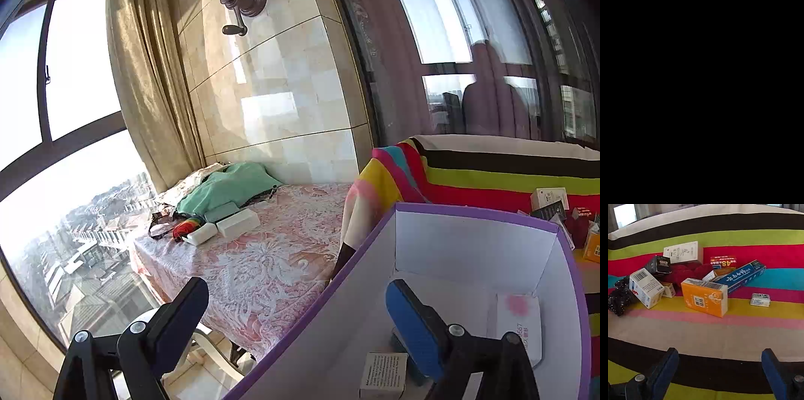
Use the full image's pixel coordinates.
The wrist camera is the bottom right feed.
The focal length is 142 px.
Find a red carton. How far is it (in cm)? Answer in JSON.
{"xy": [723, 261], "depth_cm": 28.8}
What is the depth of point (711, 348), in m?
0.188
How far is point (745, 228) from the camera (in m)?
0.289
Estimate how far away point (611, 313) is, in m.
0.257
